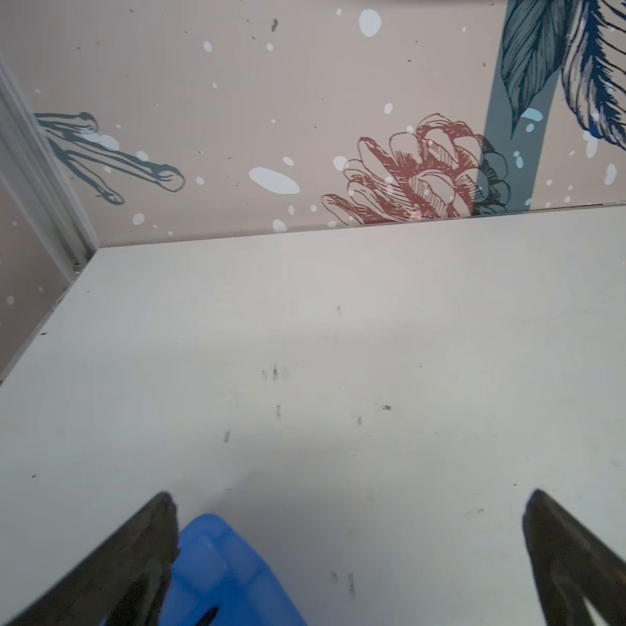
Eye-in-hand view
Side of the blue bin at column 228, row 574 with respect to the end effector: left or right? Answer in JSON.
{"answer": "left"}
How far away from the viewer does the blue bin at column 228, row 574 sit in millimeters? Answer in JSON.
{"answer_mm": 166}
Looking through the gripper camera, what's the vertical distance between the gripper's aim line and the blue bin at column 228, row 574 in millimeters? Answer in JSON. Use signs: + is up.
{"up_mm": -93}
